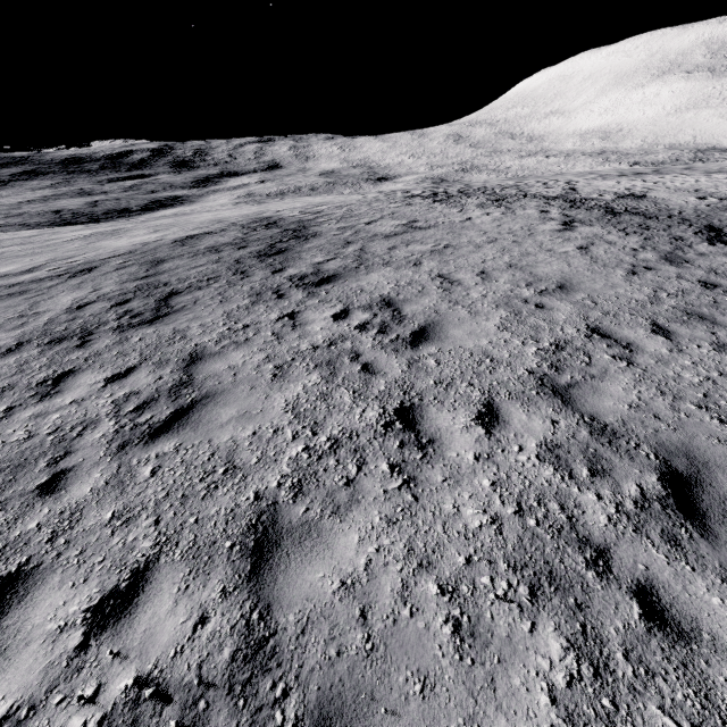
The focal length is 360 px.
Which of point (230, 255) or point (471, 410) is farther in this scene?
point (230, 255)

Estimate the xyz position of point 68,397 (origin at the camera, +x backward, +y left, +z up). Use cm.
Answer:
(-559, 453, -51)

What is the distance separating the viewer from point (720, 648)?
8.02 feet

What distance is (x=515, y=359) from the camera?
18.8 feet

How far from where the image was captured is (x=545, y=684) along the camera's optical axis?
233cm

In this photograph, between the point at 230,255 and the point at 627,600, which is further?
the point at 230,255

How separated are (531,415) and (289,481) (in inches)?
120

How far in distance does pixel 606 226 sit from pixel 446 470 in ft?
46.2

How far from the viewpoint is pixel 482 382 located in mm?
5246

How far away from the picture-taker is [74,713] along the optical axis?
2.34 m

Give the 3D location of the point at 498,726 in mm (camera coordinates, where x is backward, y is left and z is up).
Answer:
(-2178, -806, -2174)

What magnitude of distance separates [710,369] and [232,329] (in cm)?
796

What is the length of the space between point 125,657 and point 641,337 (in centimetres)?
769

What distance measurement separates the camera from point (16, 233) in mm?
24250

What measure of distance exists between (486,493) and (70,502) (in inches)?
169

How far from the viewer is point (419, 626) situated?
265cm

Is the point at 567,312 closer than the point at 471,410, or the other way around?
the point at 471,410

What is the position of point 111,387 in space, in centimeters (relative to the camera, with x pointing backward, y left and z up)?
(-573, 397, -39)

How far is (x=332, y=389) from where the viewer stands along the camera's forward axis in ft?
17.5

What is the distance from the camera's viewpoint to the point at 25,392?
19.0ft

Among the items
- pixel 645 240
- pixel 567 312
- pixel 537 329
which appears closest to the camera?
pixel 537 329

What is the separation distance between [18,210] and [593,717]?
10867cm

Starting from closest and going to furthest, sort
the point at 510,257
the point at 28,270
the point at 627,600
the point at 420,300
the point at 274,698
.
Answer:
the point at 274,698 → the point at 627,600 → the point at 420,300 → the point at 510,257 → the point at 28,270
